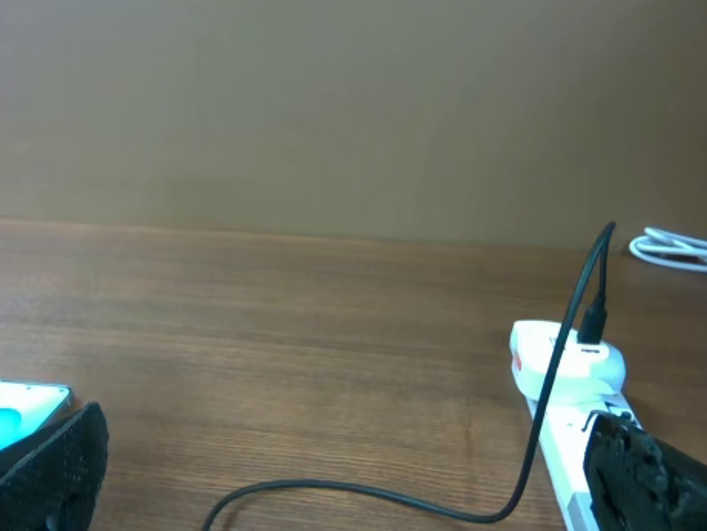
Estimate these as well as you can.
| end effector tip to the phone @ x=9, y=408 distance | 13.7 in. |
